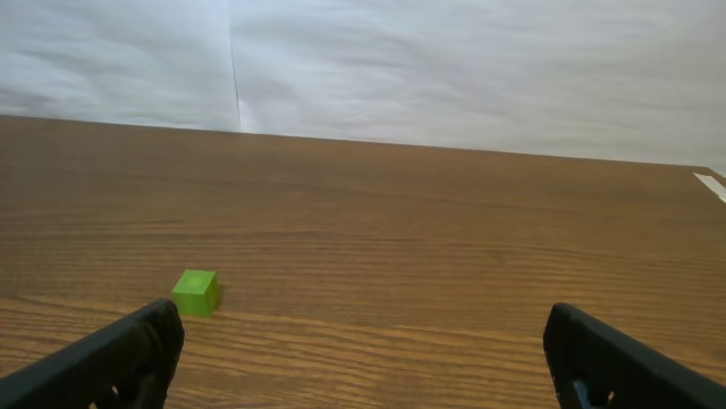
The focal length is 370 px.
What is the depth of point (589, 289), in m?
0.365
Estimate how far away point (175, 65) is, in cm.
58.9
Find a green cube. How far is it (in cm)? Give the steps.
Position in the image: (195, 289)
Edge pixels: (194, 313), (196, 270)
Apparent span = √((196 - 194)² + (313 - 270)²) = 43 px
True span ≈ 3.6 cm
Depth = focal length · true span / apparent span = 370 · 3.6 / 43 = 31.0 cm
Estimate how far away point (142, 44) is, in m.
0.574
